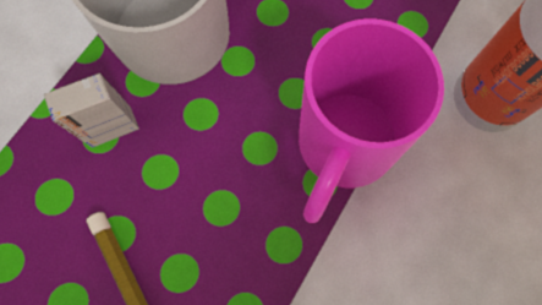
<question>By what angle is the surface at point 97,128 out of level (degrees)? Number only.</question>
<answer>90</answer>
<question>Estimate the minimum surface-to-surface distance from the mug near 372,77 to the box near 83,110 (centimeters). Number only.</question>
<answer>10.9</answer>
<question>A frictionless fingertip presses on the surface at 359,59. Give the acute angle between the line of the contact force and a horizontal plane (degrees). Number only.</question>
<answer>0</answer>
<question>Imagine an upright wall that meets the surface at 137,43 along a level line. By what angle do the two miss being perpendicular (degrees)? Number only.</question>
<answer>89</answer>
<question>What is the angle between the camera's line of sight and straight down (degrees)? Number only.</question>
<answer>16</answer>
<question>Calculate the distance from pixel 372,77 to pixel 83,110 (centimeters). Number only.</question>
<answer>17.4</answer>
